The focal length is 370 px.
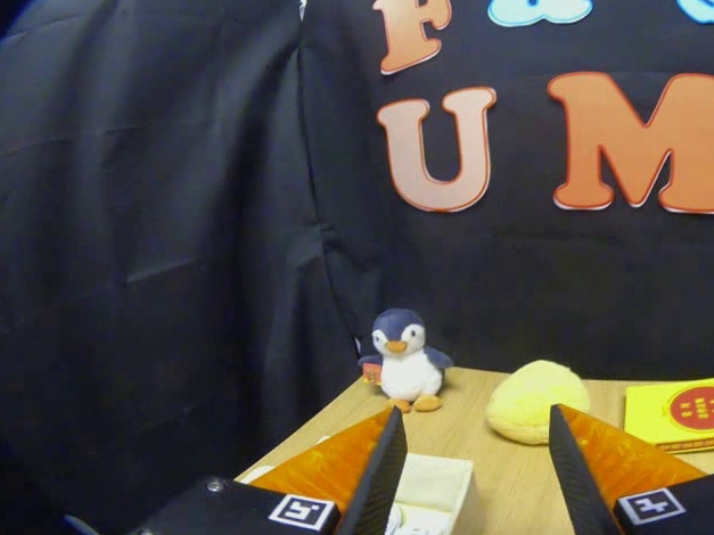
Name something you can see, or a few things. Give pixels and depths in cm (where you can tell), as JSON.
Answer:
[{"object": "yellow book", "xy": [700, 411], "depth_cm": 35.1}, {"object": "yellow cushion", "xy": [536, 400], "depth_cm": 48.5}, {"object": "toy penguin", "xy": [407, 361], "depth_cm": 67.0}, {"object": "storage box", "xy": [436, 529]}]

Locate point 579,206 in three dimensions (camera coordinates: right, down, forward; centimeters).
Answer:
(42.4, -13.9, 62.4)

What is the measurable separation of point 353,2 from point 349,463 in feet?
3.89

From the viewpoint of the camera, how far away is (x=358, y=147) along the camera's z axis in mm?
961

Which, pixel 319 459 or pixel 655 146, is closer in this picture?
pixel 319 459

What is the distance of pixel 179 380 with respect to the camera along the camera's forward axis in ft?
2.83

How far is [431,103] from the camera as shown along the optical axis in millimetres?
778

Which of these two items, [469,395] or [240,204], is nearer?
[469,395]

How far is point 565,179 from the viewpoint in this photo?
0.63 m

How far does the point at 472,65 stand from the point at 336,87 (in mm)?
414

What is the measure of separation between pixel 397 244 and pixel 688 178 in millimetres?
708

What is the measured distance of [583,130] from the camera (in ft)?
1.87

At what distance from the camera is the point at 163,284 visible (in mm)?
831

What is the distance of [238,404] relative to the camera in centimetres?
99.0

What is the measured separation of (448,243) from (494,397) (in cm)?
44.5

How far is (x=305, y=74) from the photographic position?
100.4cm

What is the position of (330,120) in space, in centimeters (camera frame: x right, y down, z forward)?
(-9.9, -47.0, 99.0)

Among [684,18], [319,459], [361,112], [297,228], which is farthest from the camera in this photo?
[297,228]
